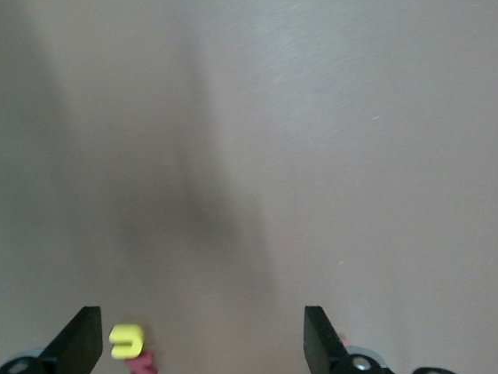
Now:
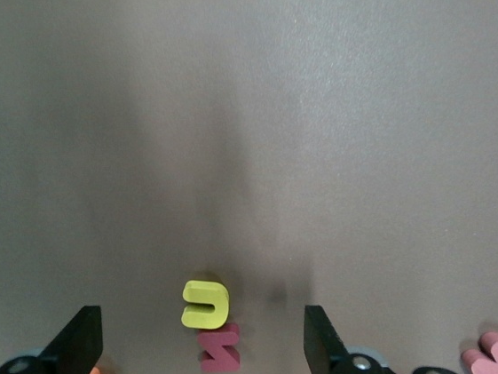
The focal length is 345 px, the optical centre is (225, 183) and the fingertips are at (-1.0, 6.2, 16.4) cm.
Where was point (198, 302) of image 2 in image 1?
[121, 341]
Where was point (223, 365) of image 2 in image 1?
out of view
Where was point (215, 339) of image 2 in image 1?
[136, 364]
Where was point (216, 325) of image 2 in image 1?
[134, 355]
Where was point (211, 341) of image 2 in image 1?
[134, 365]
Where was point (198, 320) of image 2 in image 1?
[121, 353]
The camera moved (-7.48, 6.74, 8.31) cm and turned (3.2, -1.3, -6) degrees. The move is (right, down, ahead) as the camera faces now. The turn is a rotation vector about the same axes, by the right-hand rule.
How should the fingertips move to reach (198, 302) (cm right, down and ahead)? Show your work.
Same point in image 1: (121, 341)
Lens distortion: small
With the camera's turn undone = (121, 341) rotated by (-3.2, 1.3, 6) degrees = (110, 352)
Disparity in x = 110 − 198 = -88 px
Pixels from centre = 110 − 225 = -115 px
Depth = (focal length × move right − pixels from centre × move ahead) / disparity = (345 × (-7.48) − (-115) × 8.31) / (-88) = (-2580.6 − (-955.65)) / (-88) = -1624.95 / (-88) = 18.5 cm
Right of the camera = (x − centre x) × depth / focal length = (198 − 225) × 18.5 / 345 = -1.4 cm
Down from the camera = (y − centre y) × depth / focal length = (302 − 183) × 18.5 / 345 = 6.4 cm
Offset = (right, down, depth) − fingertips = (-1.4, 6.4, 18.5) − (-1.0, 6.2, 16.4) = (-0.4, 0.2, 2.1) cm
Is that point where the fingertips would close? no
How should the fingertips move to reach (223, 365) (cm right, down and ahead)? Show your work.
Same point in image 1: out of view, so can't triangulate
Depth ≈ 18.6 cm
Right of the camera = (x − centre x) × depth / focal length = (223 − 225) × 18.6 / 345 = -0.1 cm
Down from the camera = (y − centre y) × depth / focal length = (365 − 183) × 18.6 / 345 = 9.8 cm
Offset = (right, down, depth) − fingertips = (-0.1, 9.8, 18.6) − (-1.0, 6.2, 16.4) = (0.9, 3.6, 2.2) cm
Is that point where the fingertips would close? no
